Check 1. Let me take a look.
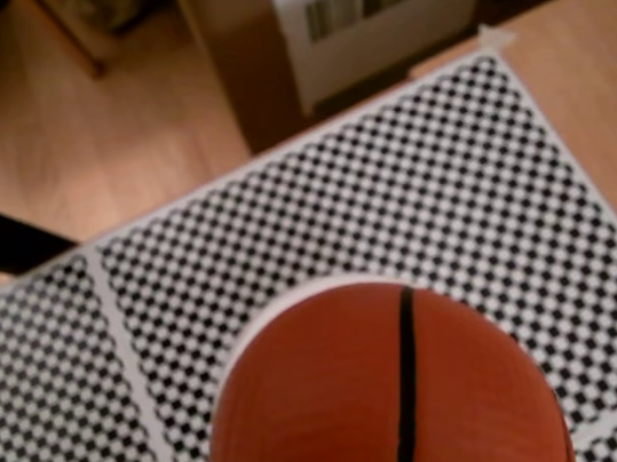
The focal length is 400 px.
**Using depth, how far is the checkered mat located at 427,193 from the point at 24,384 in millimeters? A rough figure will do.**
254

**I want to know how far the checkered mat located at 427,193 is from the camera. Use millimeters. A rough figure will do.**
229

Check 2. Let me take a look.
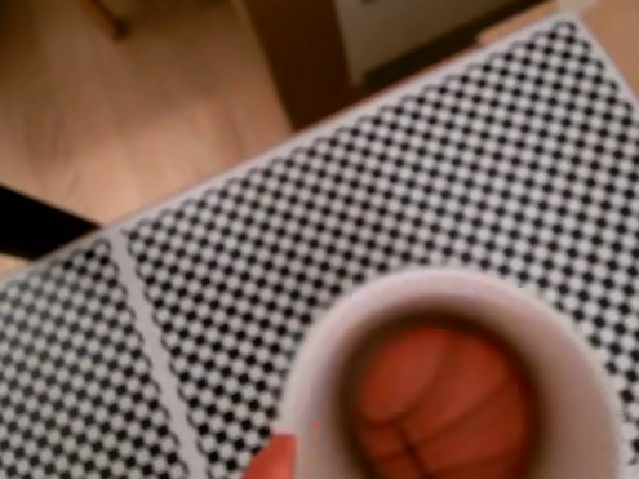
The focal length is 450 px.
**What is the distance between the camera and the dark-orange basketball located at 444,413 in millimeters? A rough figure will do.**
164

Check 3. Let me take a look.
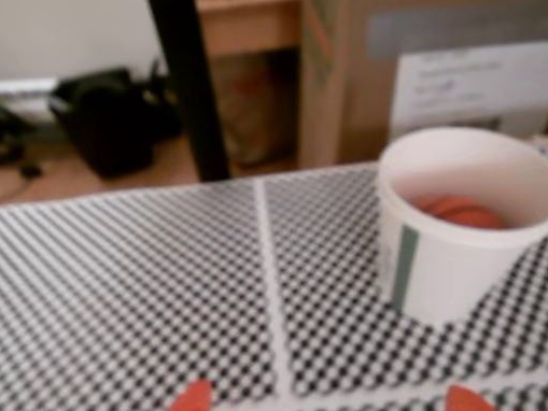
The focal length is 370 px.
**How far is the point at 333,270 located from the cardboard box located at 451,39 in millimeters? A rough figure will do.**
307

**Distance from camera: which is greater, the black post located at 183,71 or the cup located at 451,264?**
black post

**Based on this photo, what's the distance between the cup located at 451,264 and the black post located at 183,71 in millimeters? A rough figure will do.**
236

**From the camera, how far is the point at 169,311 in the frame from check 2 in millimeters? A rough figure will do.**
233

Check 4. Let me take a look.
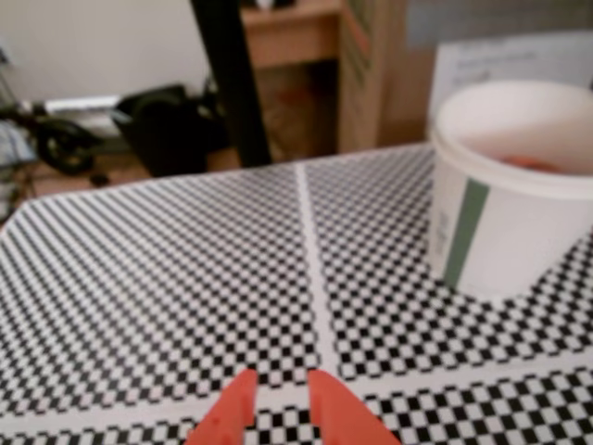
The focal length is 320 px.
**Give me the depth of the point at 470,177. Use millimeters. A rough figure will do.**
149

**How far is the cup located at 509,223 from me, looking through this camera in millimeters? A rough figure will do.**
152

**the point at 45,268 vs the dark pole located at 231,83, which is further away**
dark pole located at 231,83

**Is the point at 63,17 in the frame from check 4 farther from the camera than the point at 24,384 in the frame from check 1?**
Yes

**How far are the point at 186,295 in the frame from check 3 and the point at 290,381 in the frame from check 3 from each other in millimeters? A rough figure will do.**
91

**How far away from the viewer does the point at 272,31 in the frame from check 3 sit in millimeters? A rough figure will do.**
907

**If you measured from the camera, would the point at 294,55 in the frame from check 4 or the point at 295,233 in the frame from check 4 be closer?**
point at 295,233 in the frame from check 4

